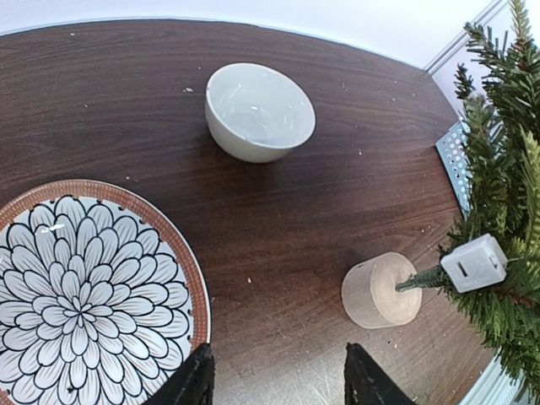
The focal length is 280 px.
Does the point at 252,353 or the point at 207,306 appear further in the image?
the point at 252,353

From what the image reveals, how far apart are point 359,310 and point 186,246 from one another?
0.177 m

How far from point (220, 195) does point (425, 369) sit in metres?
0.333

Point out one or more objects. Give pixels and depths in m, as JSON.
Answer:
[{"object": "white bowl", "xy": [259, 110], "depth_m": 0.315}, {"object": "small white box", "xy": [474, 264], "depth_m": 0.097}, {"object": "stump", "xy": [381, 290], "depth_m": 0.253}, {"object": "plate", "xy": [80, 294], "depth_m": 0.182}]

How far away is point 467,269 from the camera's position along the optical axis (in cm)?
10.2

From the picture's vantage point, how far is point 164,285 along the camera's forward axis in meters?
0.210

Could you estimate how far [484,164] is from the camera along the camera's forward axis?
0.103 m

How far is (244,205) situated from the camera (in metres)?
0.286

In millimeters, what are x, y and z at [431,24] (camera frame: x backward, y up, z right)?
(-569, 497, 411)

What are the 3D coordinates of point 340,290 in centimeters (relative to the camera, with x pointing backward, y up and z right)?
(-29.2, -8.5, 6.7)

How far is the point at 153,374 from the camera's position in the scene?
178 millimetres

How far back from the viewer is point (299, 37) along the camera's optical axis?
478 mm

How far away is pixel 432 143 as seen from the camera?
0.521 metres

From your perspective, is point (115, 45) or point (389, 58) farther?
point (389, 58)

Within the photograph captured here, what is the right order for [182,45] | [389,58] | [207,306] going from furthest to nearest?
[389,58] → [182,45] → [207,306]

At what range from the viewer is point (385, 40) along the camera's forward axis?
597 mm

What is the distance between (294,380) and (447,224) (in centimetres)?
36.6

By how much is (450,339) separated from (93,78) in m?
0.593
